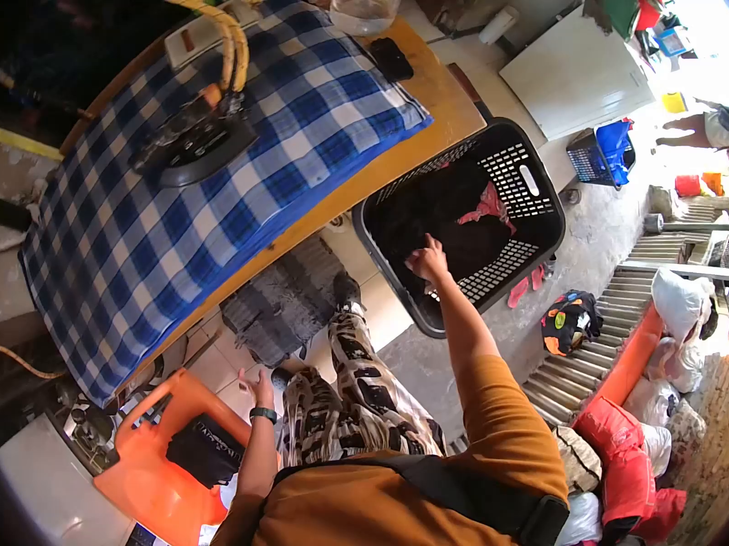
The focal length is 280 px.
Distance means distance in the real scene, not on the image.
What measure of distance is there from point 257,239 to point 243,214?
4.8cm

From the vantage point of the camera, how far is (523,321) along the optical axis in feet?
4.444

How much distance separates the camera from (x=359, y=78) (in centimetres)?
42.1

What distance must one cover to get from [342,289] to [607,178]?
1651 millimetres

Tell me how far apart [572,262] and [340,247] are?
1.378 m

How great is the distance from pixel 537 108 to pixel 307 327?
167.6 centimetres

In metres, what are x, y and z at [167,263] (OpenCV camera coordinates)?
(-0.349, -0.014, 0.407)

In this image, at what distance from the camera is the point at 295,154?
1.389 feet

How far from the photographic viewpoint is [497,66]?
3.752 feet

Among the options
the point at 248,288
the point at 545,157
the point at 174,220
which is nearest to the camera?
the point at 174,220

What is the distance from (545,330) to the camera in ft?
4.410

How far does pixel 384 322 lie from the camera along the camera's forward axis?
123.7cm

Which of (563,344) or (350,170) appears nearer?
(350,170)

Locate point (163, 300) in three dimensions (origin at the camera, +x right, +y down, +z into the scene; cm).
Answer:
(-36.5, 5.2, 41.2)

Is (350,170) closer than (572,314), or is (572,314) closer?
(350,170)

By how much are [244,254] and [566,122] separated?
168.1 cm

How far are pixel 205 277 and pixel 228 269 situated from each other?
0.150 ft

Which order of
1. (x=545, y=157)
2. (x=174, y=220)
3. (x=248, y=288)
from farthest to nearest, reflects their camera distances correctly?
1. (x=545, y=157)
2. (x=248, y=288)
3. (x=174, y=220)

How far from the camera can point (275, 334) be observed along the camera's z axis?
1152mm

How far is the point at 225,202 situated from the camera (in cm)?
41.8

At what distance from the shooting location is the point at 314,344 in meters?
1.199

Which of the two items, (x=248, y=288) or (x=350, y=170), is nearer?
(x=350, y=170)

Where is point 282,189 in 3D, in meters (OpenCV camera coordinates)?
(-0.133, -0.135, 0.429)
